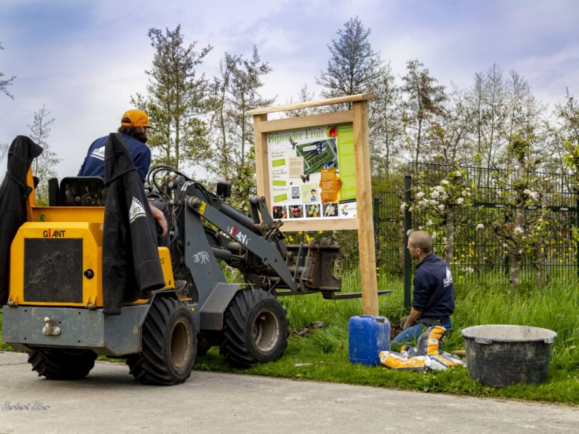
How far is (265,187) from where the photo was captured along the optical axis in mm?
9951

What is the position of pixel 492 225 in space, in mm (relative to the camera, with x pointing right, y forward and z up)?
(2830, 10726, -115)

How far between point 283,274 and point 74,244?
297 centimetres

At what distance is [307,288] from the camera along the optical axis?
907cm

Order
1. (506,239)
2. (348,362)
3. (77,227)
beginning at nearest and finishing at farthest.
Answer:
(77,227) < (348,362) < (506,239)

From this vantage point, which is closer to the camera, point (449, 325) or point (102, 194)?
point (102, 194)

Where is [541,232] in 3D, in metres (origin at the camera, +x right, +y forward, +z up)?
(3.54, 10.79, -0.21)

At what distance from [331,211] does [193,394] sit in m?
3.55

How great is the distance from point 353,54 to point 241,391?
2474 centimetres

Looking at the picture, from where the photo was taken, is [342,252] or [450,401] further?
[342,252]

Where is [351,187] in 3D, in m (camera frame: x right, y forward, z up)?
(0.75, 9.21, 0.36)

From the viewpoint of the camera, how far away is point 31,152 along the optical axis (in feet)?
22.1

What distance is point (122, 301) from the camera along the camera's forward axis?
649cm

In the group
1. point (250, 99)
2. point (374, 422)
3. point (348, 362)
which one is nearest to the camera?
point (374, 422)

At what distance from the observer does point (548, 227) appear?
1148 cm

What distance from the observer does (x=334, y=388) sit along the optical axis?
684 cm

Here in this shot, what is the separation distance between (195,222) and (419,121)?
25.3 m

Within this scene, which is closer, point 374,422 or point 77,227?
point 374,422

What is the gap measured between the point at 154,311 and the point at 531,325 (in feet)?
13.4

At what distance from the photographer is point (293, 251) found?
9.49 meters

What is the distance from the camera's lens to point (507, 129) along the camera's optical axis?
106 ft

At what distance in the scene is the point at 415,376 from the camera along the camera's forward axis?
22.8ft

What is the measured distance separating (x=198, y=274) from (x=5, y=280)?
6.26ft
